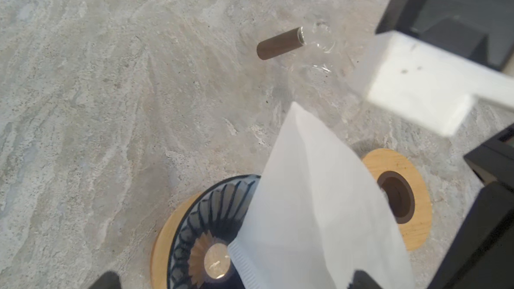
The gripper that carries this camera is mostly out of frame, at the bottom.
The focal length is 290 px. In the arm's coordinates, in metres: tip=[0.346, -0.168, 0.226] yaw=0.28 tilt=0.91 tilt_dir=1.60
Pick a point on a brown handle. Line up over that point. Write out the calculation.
Brown handle: at (287, 41)
Spot straight below the gripper: (191, 274)
Error right in the image ≈ 0.110 m
Error up in the image ≈ 0.217 m
Image right, in the arm's axes = (cos(yaw), sin(yaw)) = (cos(0.28), sin(0.28)) = (0.961, 0.276)
Image up, in the arm's axes = (-sin(yaw), cos(yaw)) = (-0.276, 0.961)
Move = error right · image right + error up · image up = 0.110 · (0.961, 0.276) + 0.217 · (-0.276, 0.961) = (0.046, 0.239) m
Target = tip + move = (0.346, -0.168) + (0.046, 0.239) = (0.392, 0.071) m
Length of the move = √(0.046² + 0.239²) = 0.243 m
Lined up to begin with (within 0.02 m)? 0.243 ≥ 0.02, so no
